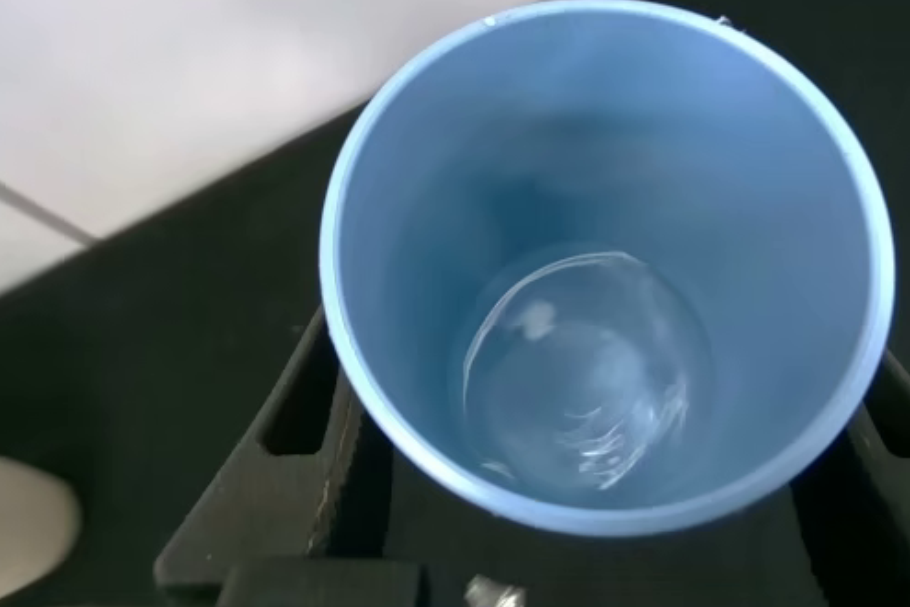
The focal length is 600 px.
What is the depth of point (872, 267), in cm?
7.4
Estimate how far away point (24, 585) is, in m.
0.281
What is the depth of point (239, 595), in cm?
6.2
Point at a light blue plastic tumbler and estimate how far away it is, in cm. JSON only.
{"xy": [605, 254], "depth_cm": 13.4}
